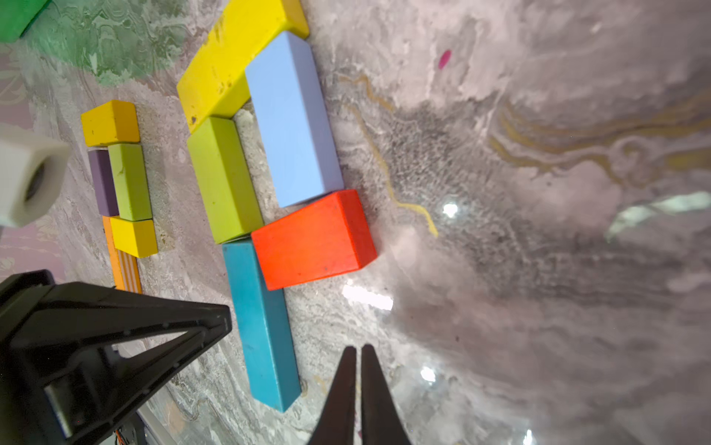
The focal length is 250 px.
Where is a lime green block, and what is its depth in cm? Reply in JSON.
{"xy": [213, 142], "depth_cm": 13.3}
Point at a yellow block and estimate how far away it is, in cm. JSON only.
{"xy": [109, 122], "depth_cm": 20.7}
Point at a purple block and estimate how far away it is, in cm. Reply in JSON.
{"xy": [100, 162], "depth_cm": 24.0}
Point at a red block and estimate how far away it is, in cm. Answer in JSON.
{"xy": [317, 244], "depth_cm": 10.4}
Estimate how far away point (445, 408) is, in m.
0.101
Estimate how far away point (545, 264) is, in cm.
7.6
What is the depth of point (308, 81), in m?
0.100
